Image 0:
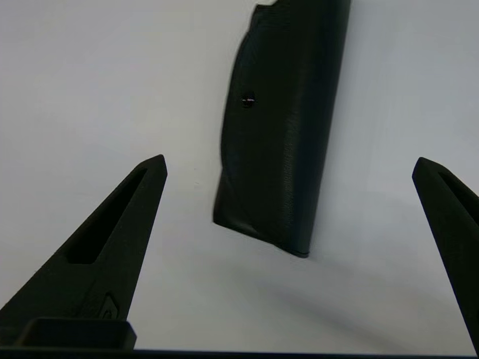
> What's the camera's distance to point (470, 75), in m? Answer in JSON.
{"value_m": 0.211}
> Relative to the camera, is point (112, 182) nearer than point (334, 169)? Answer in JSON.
{"value": false}
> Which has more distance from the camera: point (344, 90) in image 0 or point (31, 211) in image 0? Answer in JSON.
{"value": "point (31, 211) in image 0"}
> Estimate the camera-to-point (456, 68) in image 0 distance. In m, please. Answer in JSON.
{"value_m": 0.215}
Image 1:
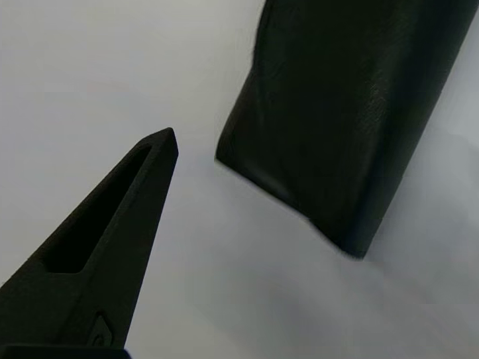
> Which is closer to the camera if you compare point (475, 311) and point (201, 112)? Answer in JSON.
{"value": "point (475, 311)"}
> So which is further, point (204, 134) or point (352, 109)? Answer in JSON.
{"value": "point (204, 134)"}
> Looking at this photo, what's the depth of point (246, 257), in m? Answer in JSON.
{"value_m": 0.201}
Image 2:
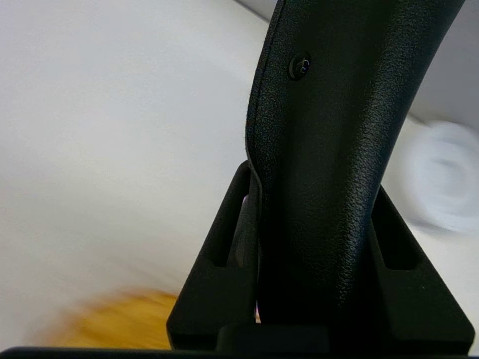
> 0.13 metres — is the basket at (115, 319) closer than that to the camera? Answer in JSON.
{"value": false}
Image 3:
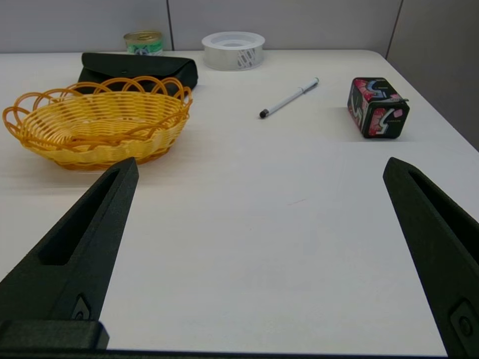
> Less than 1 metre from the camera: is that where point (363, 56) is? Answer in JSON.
{"value": true}
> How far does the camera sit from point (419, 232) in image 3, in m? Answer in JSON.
{"value_m": 0.103}
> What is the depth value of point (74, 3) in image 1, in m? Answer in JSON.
{"value_m": 0.257}
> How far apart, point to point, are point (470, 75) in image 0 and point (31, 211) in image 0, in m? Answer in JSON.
{"value_m": 0.403}
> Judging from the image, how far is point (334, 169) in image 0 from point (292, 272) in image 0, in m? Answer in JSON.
{"value_m": 0.079}
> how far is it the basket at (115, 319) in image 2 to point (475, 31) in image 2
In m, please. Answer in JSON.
{"value_m": 0.373}
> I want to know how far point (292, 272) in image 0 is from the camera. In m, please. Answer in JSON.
{"value_m": 0.224}
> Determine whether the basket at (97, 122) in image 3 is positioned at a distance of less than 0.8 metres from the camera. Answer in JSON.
{"value": true}
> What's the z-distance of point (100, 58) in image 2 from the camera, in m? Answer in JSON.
{"value_m": 0.335}
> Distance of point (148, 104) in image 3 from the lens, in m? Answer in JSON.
{"value_m": 0.379}
